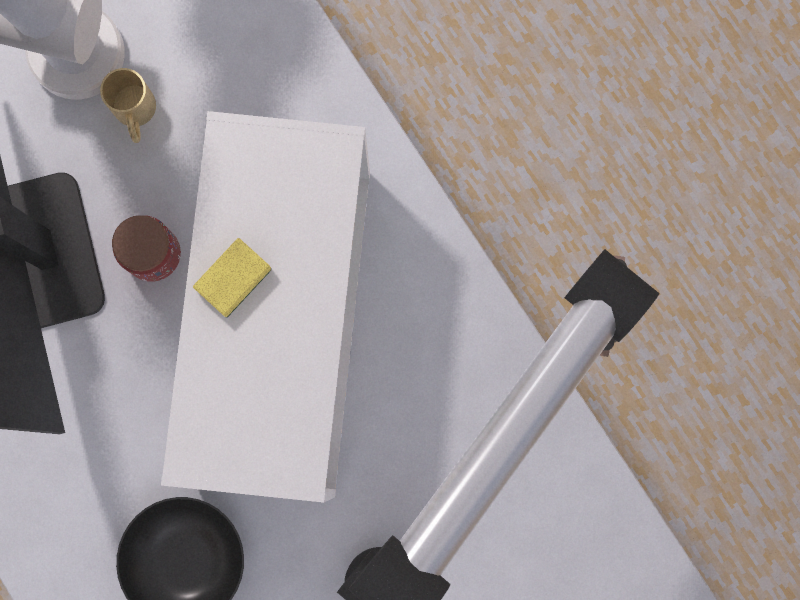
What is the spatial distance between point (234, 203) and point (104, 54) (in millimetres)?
427

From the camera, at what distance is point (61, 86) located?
77.23 inches

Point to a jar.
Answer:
(146, 248)

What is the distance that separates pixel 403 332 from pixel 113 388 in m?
0.433

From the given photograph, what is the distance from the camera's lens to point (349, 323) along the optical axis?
76.39 inches

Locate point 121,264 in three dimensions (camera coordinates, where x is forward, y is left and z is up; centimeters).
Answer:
(188.1, 39.5, 5.0)

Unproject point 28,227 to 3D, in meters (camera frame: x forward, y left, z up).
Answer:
(1.828, 0.513, 0.100)

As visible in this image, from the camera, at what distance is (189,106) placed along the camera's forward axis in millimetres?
1993

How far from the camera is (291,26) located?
2008 millimetres

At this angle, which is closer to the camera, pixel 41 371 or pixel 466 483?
pixel 466 483

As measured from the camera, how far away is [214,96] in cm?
199.5

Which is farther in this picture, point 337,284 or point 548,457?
point 548,457

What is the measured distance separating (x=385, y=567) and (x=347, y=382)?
55.2 centimetres

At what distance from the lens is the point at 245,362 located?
167.3cm

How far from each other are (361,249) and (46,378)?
0.487 m

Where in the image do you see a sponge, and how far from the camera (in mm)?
[232,277], 1658 mm

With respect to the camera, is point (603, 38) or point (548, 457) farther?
point (603, 38)

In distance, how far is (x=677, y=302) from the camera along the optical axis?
2.721 metres

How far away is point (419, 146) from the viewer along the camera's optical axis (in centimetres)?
276.2
